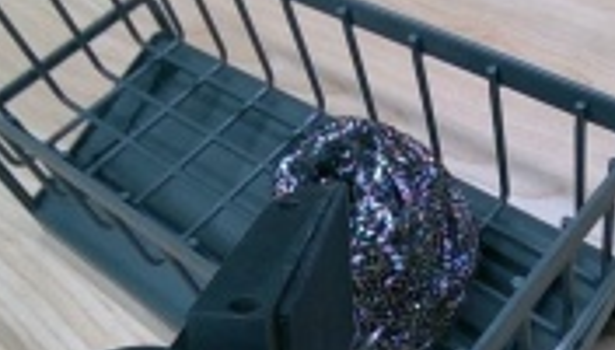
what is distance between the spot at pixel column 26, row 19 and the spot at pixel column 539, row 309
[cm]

35.5 cm.

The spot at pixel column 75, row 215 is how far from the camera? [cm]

32.9 cm.

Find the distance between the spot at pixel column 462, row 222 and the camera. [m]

0.193 m.

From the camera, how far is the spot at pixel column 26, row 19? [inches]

18.4 in.

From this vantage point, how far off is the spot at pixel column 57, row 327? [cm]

31.6 cm.

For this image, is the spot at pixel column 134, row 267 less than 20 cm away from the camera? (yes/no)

No.

